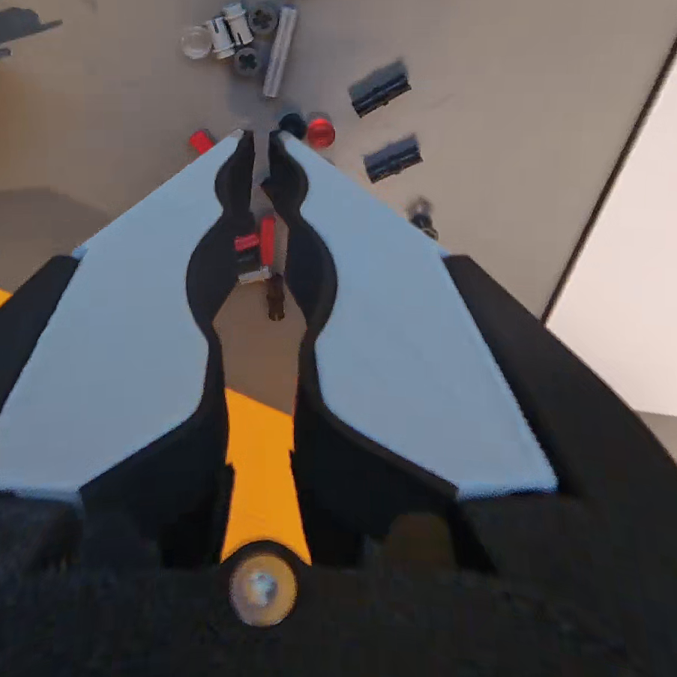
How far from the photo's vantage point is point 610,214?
187 millimetres

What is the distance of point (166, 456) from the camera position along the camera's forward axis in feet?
0.229

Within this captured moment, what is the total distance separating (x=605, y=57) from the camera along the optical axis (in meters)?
0.158

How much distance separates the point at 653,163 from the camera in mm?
177

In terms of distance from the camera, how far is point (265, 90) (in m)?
0.149

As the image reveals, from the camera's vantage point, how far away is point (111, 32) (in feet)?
0.450

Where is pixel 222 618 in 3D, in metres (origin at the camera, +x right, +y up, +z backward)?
(-0.010, -0.022, -0.056)

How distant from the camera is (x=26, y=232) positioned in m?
0.172

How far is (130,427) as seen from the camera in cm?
7.1

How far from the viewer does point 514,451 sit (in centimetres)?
7.4
